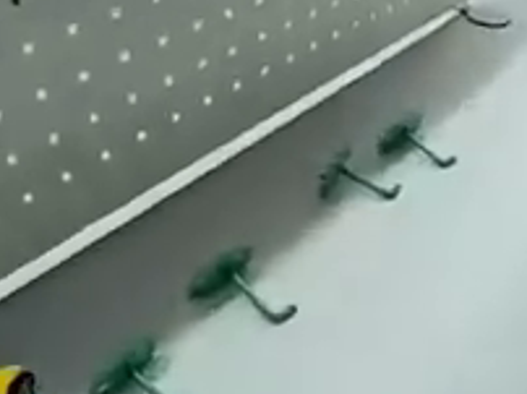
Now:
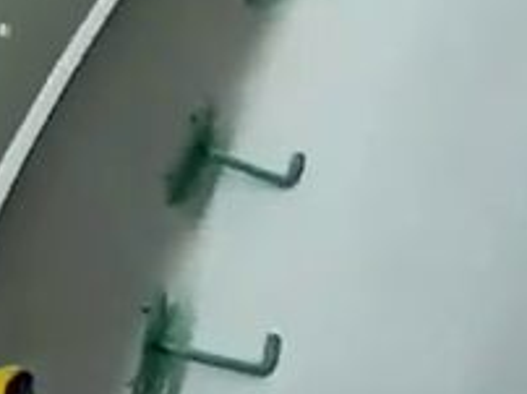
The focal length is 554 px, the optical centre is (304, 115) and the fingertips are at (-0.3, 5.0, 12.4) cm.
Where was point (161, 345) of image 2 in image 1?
[134, 373]
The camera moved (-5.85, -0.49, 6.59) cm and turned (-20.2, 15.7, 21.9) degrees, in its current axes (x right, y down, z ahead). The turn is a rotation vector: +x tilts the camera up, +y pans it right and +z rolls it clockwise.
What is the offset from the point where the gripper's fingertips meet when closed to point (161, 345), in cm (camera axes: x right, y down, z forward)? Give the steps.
Match in image 1: (134, 373)
Lens distortion: noticeable, but triangulation still works here
Corrected for the turn = (134, 373) rotated by (20.2, -15.7, -21.9) degrees = (59, 249)
Parallax in x = 59 − 161 = -102 px
Pixels from centre = 59 − 304 = -245 px
Depth = (focal length × move right − pixels from centre × move ahead) / parallax = (554 × (-5.85) − (-245) × 6.59) / (-102) = (-3240.9 − (-1614.55)) / (-102) = -1626.35 / (-102) = 15.9 cm
Right of the camera ≈ -4.5 cm
Down from the camera ≈ 7.3 cm
Offset = (right, down, depth) − fingertips = (-4.5, 7.3, 15.9) − (-0.3, 5.0, 12.4) = (-4.2, 2.3, 3.5) cm
Is that point where the fingertips would close? no
